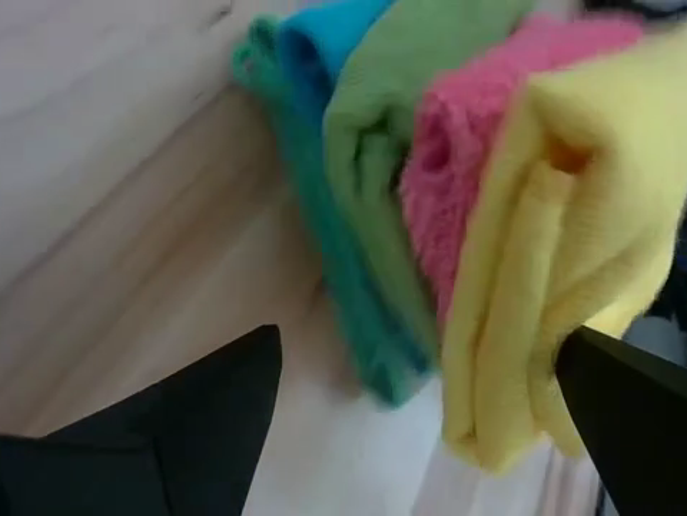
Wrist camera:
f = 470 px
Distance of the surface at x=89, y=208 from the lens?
around 4.4 in
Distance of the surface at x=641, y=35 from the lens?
around 4.0 in
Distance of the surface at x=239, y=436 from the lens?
around 3.3 in
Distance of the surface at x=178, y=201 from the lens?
around 5.0 in
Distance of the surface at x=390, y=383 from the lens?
around 6.5 in
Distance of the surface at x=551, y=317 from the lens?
around 3.8 in
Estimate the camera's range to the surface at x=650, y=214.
around 3.3 in
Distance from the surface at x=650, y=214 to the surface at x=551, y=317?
around 1.1 in
